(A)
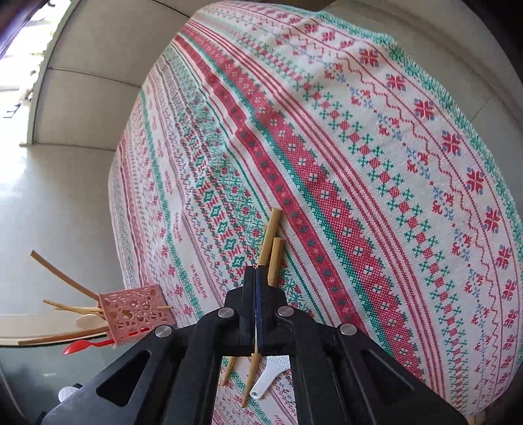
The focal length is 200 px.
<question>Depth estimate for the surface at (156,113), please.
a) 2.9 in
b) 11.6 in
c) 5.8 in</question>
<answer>b) 11.6 in</answer>
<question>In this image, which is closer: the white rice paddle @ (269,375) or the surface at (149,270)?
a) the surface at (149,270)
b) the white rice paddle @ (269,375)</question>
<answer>b) the white rice paddle @ (269,375)</answer>
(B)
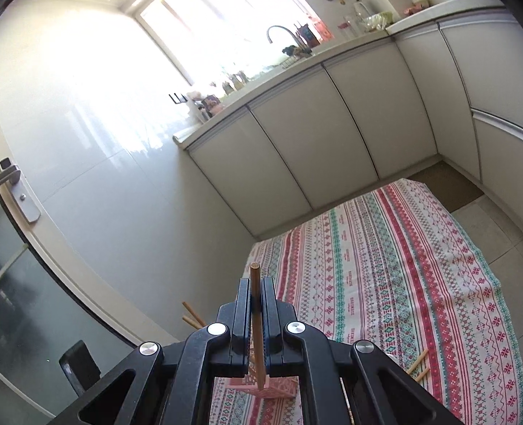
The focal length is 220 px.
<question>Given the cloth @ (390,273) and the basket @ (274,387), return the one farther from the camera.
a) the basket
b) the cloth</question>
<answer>b) the cloth</answer>
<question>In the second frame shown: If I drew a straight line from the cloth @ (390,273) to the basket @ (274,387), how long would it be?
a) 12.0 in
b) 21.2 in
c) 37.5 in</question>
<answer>a) 12.0 in</answer>
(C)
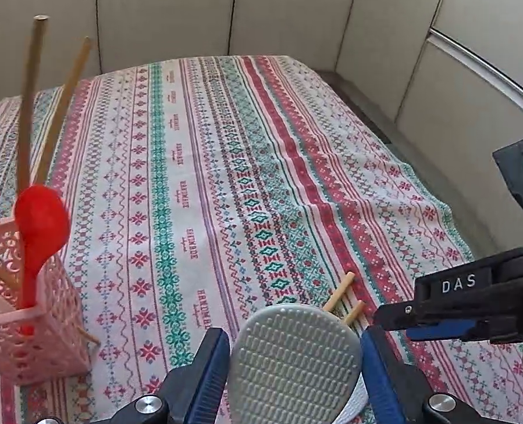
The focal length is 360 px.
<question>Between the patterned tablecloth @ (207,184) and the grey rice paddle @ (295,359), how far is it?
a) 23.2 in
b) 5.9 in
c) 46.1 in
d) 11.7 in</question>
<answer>d) 11.7 in</answer>
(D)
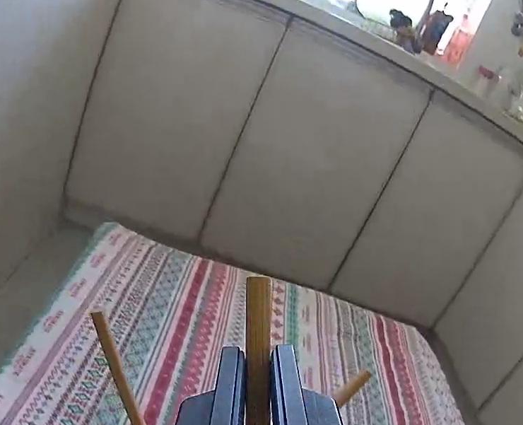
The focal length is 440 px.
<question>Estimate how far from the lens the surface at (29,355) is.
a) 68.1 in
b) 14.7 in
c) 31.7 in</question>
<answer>b) 14.7 in</answer>
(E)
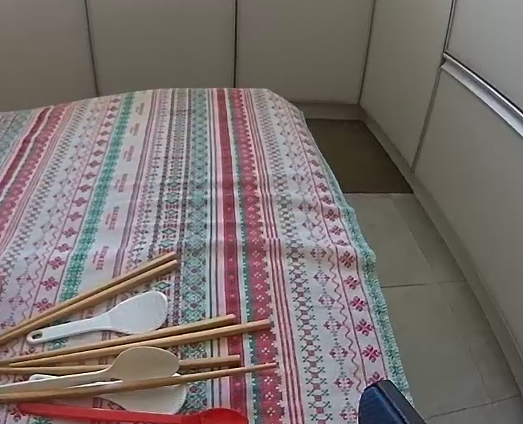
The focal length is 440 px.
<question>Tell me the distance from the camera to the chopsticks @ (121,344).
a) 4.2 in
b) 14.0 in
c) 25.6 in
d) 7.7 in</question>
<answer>b) 14.0 in</answer>
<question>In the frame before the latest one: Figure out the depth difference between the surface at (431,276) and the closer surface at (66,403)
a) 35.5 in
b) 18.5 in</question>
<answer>a) 35.5 in</answer>
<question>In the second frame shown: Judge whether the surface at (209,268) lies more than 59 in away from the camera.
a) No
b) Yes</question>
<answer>a) No</answer>
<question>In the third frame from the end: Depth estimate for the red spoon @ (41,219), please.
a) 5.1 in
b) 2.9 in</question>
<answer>a) 5.1 in</answer>
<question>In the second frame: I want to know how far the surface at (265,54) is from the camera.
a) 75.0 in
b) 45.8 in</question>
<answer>b) 45.8 in</answer>
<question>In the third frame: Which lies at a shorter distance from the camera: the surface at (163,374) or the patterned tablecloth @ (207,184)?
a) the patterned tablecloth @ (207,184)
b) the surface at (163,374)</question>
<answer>b) the surface at (163,374)</answer>
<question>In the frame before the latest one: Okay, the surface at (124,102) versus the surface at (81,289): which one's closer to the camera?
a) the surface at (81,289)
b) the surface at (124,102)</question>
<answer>a) the surface at (81,289)</answer>
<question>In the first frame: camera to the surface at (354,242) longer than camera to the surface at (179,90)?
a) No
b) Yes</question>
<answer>a) No</answer>
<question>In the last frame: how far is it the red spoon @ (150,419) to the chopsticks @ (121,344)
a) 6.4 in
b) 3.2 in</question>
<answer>b) 3.2 in</answer>
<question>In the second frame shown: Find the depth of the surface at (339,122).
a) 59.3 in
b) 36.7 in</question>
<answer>b) 36.7 in</answer>
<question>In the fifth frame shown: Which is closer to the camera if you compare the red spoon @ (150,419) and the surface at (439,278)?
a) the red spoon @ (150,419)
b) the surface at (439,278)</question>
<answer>a) the red spoon @ (150,419)</answer>
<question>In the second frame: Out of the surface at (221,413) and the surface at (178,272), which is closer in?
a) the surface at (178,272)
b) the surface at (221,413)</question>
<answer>b) the surface at (221,413)</answer>
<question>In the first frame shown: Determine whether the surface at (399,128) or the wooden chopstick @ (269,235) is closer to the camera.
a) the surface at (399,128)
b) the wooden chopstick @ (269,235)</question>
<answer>a) the surface at (399,128)</answer>
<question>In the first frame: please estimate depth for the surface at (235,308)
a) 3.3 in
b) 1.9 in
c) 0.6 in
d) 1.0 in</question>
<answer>a) 3.3 in</answer>
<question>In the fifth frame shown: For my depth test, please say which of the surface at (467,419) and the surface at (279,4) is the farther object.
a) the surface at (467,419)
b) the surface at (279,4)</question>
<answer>b) the surface at (279,4)</answer>
